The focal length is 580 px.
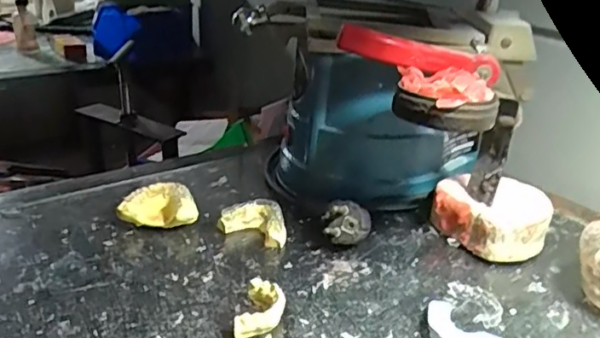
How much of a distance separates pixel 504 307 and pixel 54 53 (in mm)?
1032

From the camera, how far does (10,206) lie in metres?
0.518

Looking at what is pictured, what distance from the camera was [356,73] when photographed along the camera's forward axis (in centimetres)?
50.3

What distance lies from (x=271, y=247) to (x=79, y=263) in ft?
0.486

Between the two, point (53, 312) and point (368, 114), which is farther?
point (368, 114)

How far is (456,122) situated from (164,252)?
24.7 cm

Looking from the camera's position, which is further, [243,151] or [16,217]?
[243,151]

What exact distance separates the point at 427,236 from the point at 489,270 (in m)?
0.063

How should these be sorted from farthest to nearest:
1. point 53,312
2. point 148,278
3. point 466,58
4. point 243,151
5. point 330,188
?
point 243,151
point 330,188
point 466,58
point 148,278
point 53,312

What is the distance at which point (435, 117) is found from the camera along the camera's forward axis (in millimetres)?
404

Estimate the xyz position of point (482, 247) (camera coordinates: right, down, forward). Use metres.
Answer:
(0.148, 0.063, 0.471)

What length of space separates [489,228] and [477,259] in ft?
0.095

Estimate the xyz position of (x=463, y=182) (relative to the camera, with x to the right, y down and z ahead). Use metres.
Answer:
(0.146, 0.012, 0.518)

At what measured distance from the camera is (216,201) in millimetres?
546

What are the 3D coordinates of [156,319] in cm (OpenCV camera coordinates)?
(-9.6, 10.1, 38.9)

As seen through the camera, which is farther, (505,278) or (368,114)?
(368,114)

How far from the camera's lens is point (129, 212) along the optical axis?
0.485 m

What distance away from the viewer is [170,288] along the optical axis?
421 mm

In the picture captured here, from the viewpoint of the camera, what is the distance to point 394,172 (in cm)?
54.6

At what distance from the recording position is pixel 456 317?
1.306ft

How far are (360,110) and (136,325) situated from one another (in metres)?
0.254

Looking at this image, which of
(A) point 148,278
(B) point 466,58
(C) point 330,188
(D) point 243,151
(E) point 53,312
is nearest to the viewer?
(E) point 53,312

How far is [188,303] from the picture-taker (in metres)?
0.406
